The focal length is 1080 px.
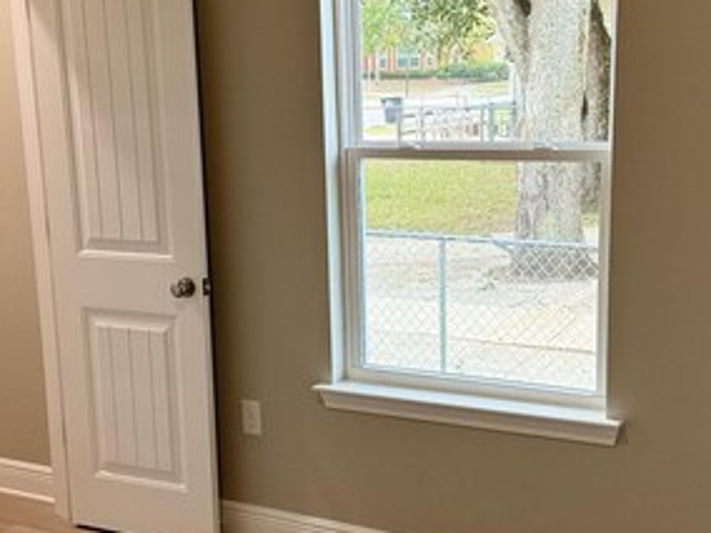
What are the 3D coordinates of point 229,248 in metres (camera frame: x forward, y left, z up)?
(3.36, 0.39, 0.05)

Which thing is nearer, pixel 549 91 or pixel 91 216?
pixel 549 91

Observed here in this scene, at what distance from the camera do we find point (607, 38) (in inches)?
109

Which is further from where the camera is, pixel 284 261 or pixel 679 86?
pixel 284 261

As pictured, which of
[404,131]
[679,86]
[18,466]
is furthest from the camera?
[18,466]

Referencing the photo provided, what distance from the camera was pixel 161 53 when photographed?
10.6ft

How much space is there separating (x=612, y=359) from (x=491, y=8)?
99cm

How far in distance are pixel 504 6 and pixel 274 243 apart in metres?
0.98

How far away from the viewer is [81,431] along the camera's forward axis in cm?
366

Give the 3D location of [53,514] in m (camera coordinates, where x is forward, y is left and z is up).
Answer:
(3.84, 1.08, -0.89)

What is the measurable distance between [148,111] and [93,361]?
88 centimetres

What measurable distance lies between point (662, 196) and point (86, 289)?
1868mm

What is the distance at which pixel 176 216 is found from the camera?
3317 millimetres

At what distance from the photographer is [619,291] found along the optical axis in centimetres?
280

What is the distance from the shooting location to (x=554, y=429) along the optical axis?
2.93 meters

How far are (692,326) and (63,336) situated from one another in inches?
80.7

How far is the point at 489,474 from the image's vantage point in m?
3.07

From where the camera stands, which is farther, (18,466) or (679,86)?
(18,466)

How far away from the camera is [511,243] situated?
2985mm

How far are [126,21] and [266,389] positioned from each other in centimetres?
121

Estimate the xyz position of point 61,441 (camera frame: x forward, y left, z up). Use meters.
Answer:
(3.73, 1.02, -0.61)

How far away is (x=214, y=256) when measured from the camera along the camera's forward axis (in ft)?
11.1

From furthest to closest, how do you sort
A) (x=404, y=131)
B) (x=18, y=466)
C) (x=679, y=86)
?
(x=18, y=466), (x=404, y=131), (x=679, y=86)
